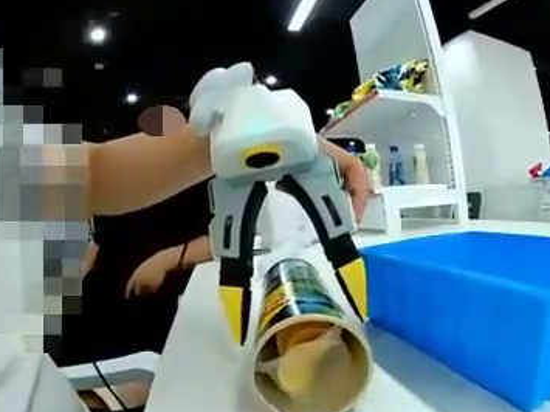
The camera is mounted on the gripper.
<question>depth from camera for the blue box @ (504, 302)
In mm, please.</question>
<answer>Somewhere near 132 mm.</answer>
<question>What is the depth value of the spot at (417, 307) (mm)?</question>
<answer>Looks like 217 mm.</answer>
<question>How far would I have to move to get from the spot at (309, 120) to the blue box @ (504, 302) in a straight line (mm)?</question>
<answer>Estimated: 168 mm.</answer>
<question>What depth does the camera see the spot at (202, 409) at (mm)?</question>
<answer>That's 187 mm.</answer>
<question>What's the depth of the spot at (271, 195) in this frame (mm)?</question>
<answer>It's roughly 1188 mm from the lens.</answer>
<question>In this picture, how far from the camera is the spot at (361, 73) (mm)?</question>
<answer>It's roughly 1823 mm from the lens.</answer>
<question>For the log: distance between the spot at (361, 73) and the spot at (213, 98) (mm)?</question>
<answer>I'd say 1853 mm.</answer>
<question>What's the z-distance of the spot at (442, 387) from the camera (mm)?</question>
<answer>About 163 mm from the camera.</answer>
